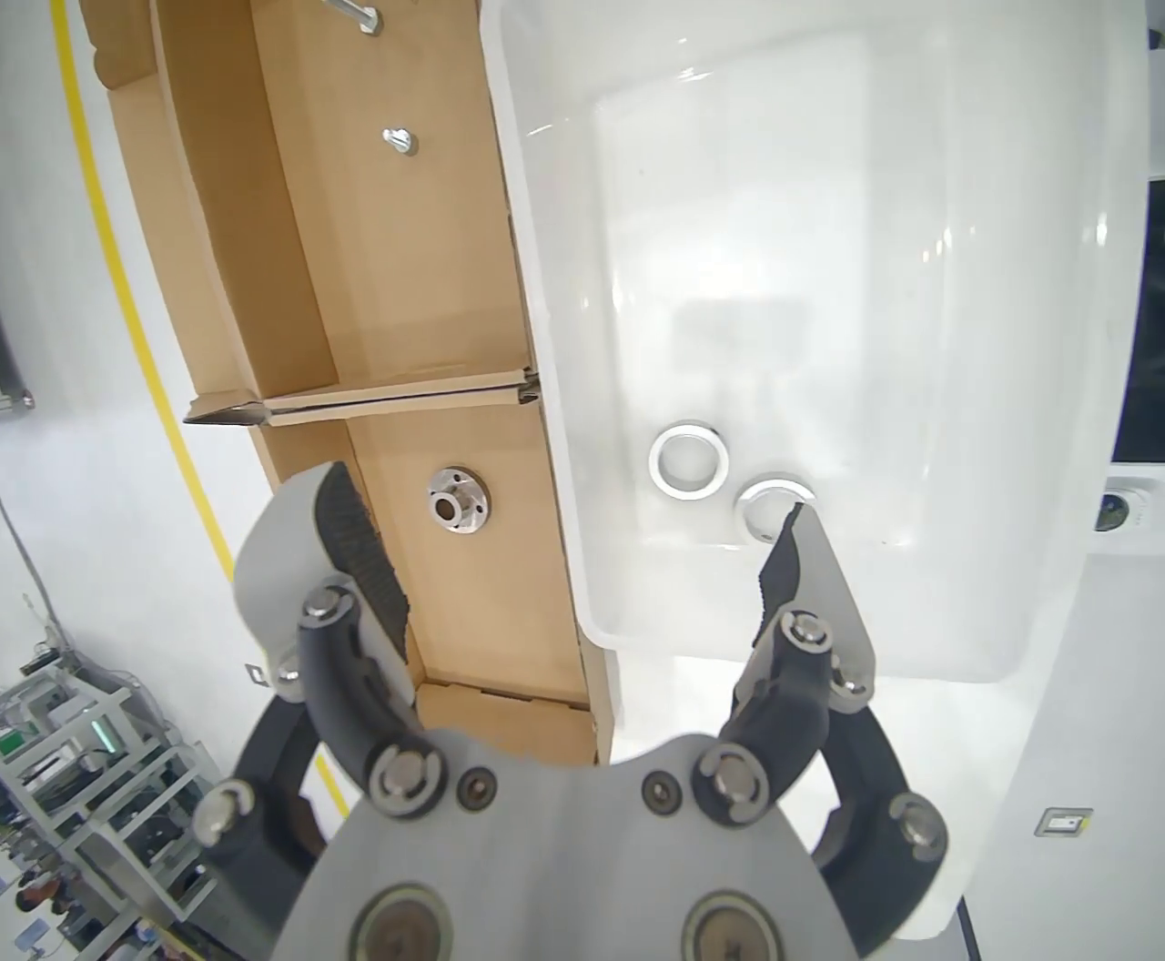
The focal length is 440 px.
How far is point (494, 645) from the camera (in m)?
0.401
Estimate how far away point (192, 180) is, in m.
0.257
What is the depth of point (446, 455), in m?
0.343
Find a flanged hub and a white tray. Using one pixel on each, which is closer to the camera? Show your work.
Flanged hub: pixel (460, 498), depth ≈ 33.6 cm
White tray: pixel (820, 272), depth ≈ 22.2 cm
Depths: 22.2 < 33.6
Closer: white tray
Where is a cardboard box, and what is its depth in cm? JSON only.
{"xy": [300, 272], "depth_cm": 32.8}
